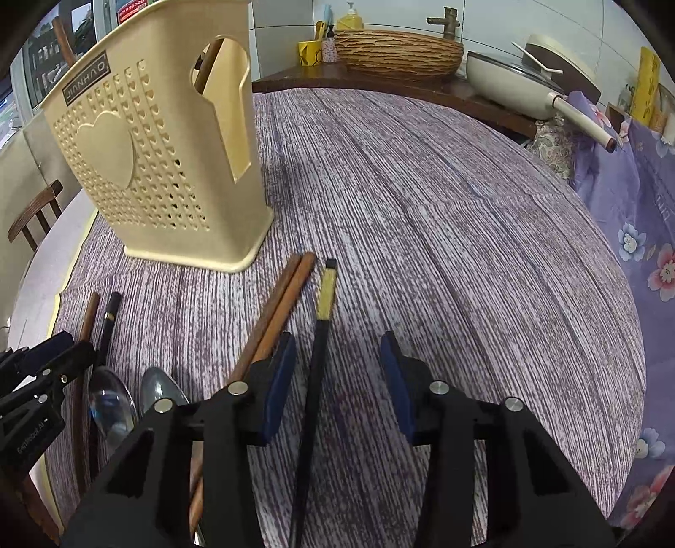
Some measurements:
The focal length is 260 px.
> what is distance of pixel (492, 217) to the camera
I need it in centimetres. Number only.
18.8
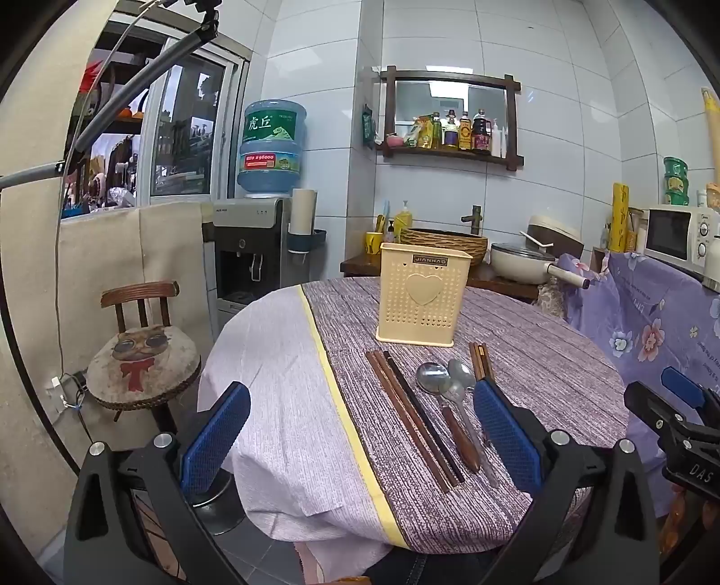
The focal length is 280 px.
> what is distance of pixel (555, 188) to the camera
I need it in centimetres. Number only.
110.7
